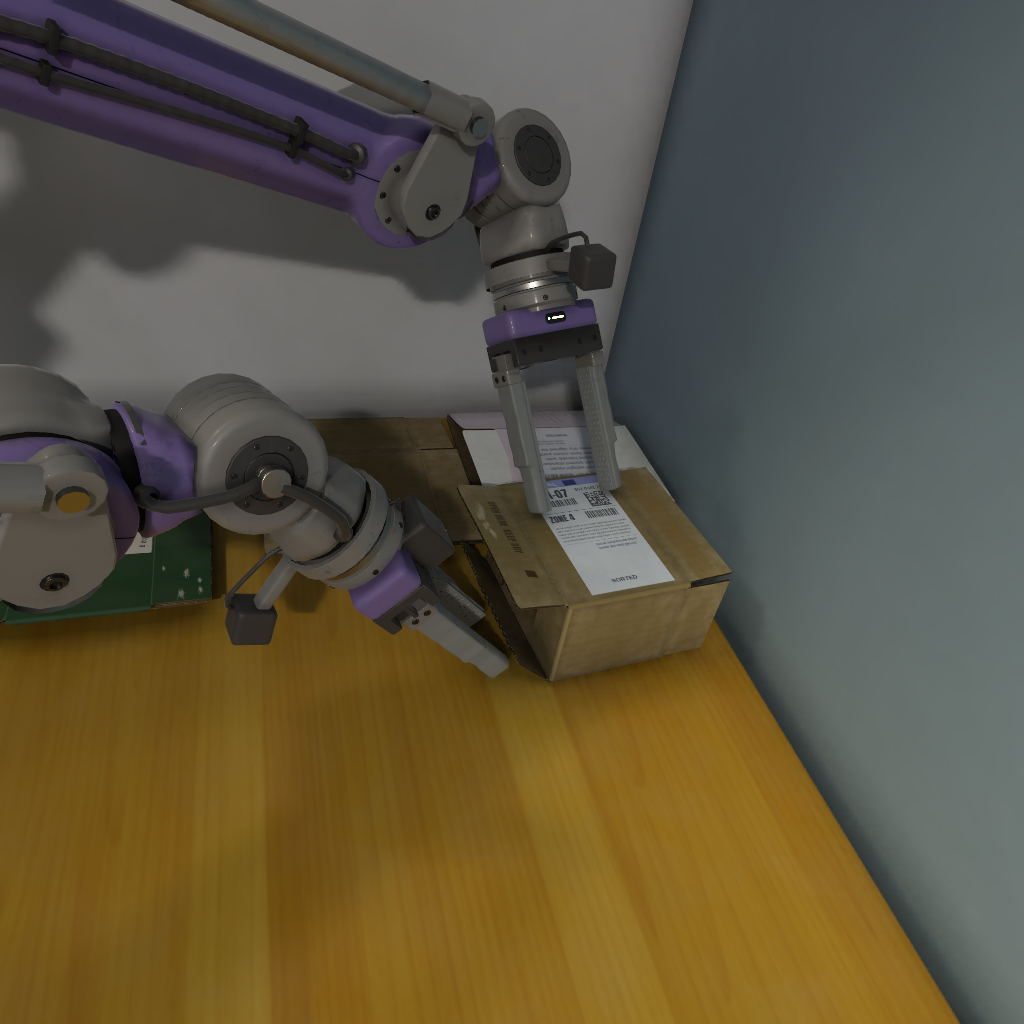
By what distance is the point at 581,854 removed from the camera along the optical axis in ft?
1.59

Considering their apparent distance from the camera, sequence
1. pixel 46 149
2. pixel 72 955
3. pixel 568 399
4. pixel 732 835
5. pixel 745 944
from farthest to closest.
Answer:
pixel 568 399
pixel 46 149
pixel 732 835
pixel 745 944
pixel 72 955

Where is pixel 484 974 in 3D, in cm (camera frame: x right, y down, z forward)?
(-1.5, 24.7, 42.4)

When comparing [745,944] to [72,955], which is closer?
[72,955]

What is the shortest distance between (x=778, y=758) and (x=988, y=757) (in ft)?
0.51

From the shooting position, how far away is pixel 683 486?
73.4cm

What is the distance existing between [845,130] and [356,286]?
0.44 m

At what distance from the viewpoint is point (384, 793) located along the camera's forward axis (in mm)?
498

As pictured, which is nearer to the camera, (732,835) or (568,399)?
(732,835)

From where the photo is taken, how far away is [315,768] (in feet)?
1.66

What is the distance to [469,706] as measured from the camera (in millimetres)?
559

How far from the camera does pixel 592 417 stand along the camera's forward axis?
0.63 m

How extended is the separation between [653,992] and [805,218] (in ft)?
1.62

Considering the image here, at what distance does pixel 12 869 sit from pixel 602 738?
359 millimetres

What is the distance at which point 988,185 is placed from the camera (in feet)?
1.35

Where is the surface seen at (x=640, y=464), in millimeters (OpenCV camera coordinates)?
(126, -47, 779)

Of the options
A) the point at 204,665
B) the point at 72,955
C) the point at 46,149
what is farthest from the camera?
the point at 46,149

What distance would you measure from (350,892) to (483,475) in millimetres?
381

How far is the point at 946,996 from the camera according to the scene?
0.47m

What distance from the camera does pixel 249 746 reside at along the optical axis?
0.51 meters

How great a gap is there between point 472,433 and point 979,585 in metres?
0.47

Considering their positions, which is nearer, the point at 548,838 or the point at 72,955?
the point at 72,955

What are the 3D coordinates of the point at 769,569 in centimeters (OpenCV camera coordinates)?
(19.9, 4.4, 61.2)
